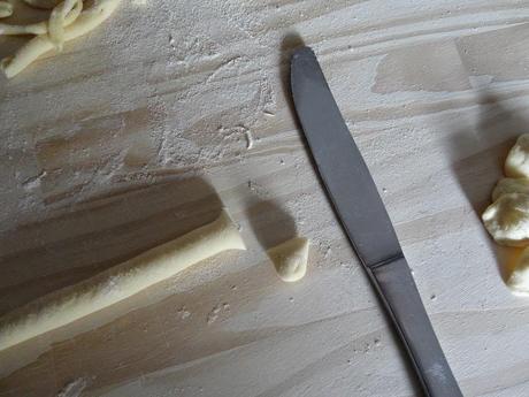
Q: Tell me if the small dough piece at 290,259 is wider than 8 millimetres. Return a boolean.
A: True
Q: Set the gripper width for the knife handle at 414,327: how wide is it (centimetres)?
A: That'd be about 1.5 centimetres.
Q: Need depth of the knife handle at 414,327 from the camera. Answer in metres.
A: It's 0.441 metres away.
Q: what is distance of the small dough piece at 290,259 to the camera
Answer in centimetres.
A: Looks like 44.2 centimetres.
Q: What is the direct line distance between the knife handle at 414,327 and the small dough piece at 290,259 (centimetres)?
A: ~6.6 centimetres
